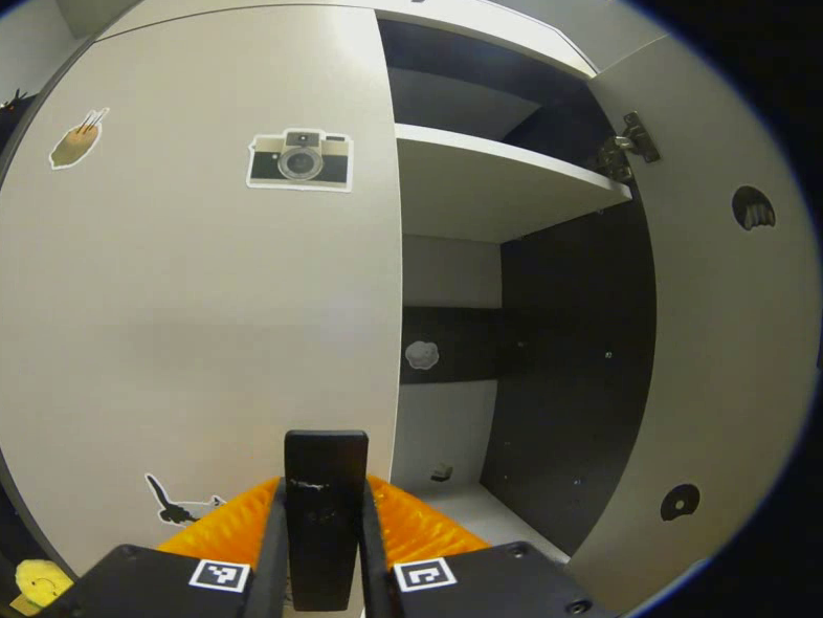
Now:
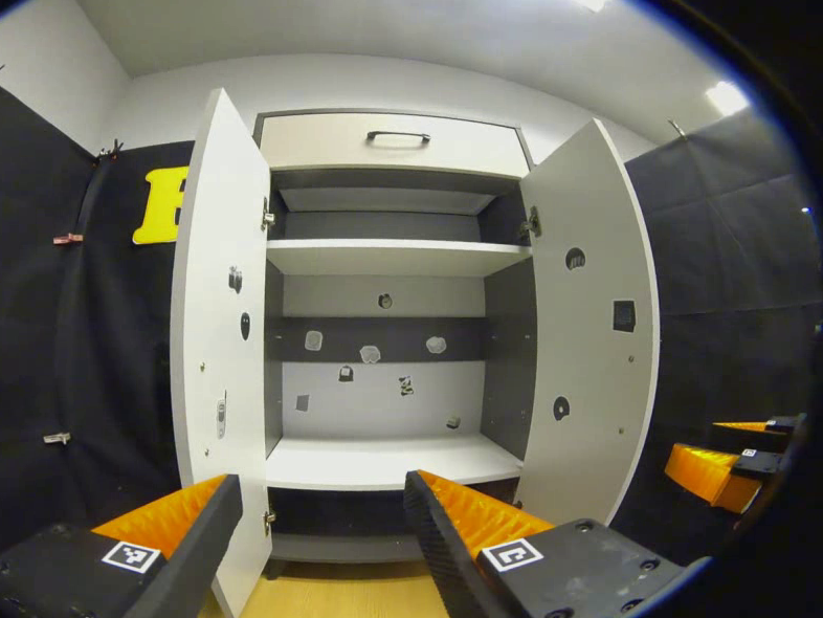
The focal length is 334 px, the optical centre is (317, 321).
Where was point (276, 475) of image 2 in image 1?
hidden
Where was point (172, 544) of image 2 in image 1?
on the gripper
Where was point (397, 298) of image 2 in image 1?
hidden
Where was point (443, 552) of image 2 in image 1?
on the gripper
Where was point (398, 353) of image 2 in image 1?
hidden
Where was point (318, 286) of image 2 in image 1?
hidden
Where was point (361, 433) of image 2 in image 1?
hidden
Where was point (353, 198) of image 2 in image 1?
hidden
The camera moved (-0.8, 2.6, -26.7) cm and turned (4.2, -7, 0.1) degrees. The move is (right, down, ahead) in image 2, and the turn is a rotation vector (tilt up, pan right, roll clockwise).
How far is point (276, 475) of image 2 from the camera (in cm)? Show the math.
Same point in image 1: hidden, so can't triangulate
Depth by eye: about 52.9 cm
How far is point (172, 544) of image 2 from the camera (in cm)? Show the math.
Same point in image 1: it moves with the camera, so can't triangulate
Depth by eye: about 7.9 cm
